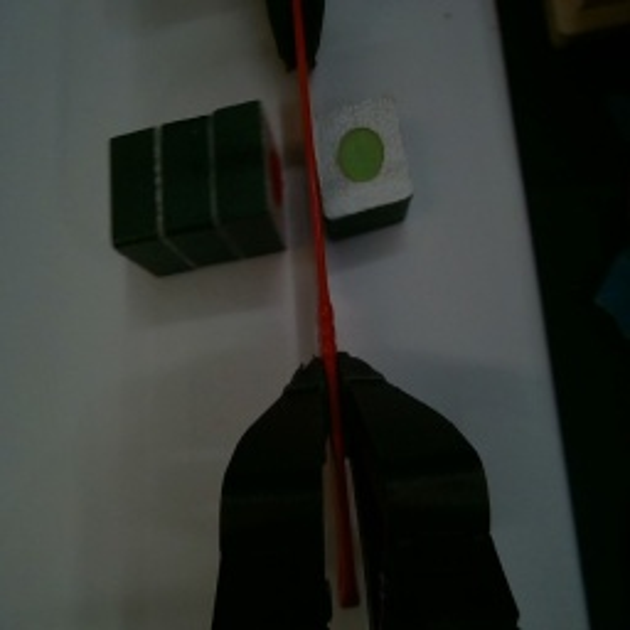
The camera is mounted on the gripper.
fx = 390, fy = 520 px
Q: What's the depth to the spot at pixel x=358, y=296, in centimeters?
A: 17.4 centimeters
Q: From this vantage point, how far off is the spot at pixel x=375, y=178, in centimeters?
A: 15.6 centimeters
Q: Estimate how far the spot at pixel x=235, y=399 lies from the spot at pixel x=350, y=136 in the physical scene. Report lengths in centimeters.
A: 9.9 centimeters
